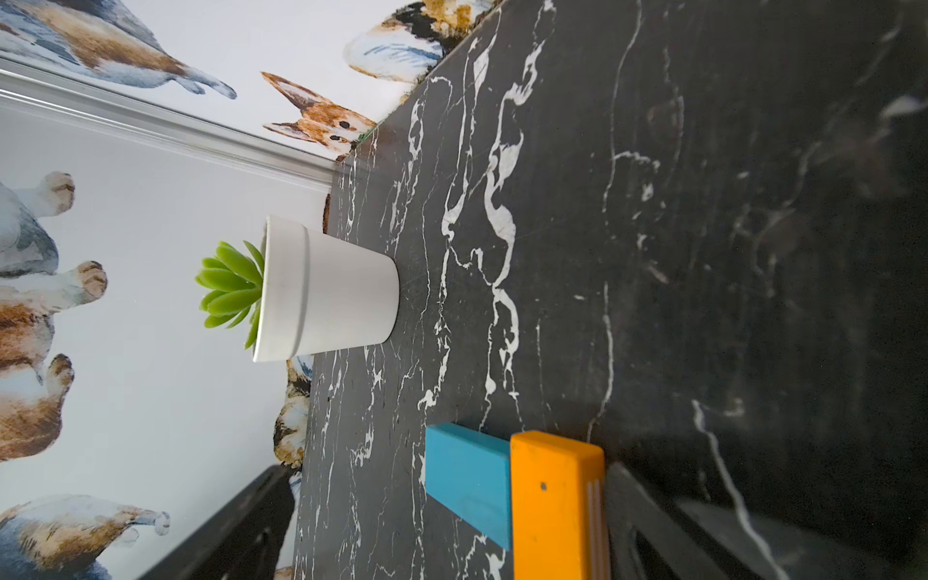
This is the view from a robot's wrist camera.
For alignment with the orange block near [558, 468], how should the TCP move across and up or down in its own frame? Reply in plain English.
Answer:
Approximately 2.9 cm right and 0.8 cm up.
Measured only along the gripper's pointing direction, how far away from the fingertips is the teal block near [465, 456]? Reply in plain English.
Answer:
The teal block near [465, 456] is 2.4 cm ahead.
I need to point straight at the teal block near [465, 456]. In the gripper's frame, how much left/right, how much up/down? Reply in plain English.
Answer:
Move 0.5 cm right and 2.0 cm down.
